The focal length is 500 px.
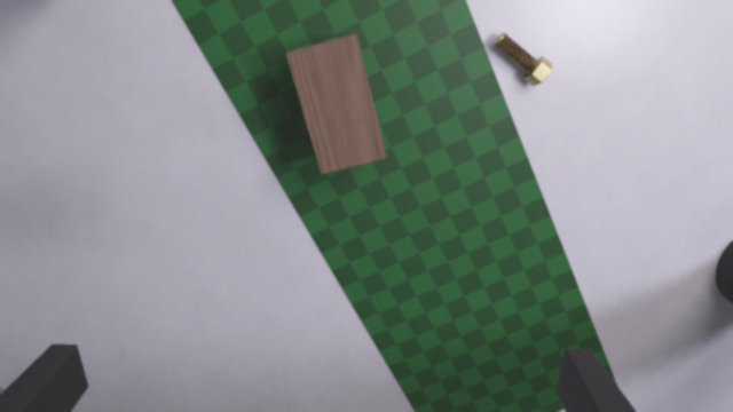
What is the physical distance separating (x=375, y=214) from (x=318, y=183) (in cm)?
5.7

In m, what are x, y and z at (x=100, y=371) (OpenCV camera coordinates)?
(-0.265, 0.165, 0.493)

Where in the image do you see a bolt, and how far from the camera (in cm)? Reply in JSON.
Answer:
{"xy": [525, 60], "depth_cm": 38.2}

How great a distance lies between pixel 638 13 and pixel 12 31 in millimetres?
485

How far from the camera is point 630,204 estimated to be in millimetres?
442

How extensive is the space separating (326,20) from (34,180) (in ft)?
0.929

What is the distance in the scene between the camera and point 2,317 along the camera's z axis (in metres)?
0.470

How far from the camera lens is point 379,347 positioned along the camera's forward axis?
0.489 metres

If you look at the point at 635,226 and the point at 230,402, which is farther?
the point at 230,402

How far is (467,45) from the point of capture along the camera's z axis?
15.39 inches

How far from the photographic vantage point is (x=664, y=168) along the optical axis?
0.431 meters

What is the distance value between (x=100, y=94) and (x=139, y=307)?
19.8cm

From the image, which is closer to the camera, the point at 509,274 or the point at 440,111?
the point at 440,111

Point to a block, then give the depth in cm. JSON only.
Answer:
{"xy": [337, 103], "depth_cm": 34.6}

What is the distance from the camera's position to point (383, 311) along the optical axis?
47.5 cm

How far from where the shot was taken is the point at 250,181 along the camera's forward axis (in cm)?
42.7

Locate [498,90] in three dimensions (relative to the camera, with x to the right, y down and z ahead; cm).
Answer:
(10.8, -9.4, 40.4)

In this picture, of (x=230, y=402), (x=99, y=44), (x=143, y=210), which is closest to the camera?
(x=99, y=44)

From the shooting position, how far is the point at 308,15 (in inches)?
14.99
